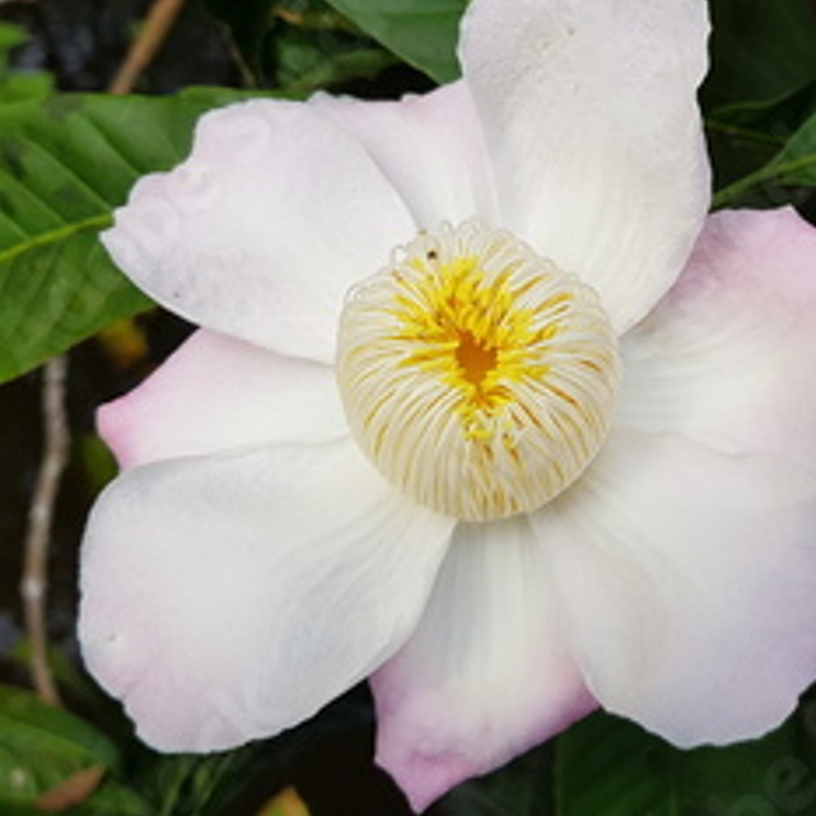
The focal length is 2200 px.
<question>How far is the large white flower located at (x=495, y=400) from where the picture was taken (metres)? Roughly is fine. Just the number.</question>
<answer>0.29</answer>
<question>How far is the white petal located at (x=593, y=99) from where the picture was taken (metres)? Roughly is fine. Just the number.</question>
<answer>0.30</answer>
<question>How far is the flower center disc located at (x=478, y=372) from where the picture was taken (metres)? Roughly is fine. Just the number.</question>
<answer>0.30</answer>
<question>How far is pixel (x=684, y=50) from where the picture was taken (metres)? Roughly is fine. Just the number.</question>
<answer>0.30</answer>
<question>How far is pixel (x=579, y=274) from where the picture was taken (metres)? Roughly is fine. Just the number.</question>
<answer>0.31</answer>
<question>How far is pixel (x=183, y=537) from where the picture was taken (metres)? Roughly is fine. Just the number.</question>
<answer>0.29</answer>
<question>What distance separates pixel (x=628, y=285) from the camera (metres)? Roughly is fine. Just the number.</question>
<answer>0.31</answer>
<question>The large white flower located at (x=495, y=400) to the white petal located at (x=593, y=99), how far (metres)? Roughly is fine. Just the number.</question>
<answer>0.04</answer>
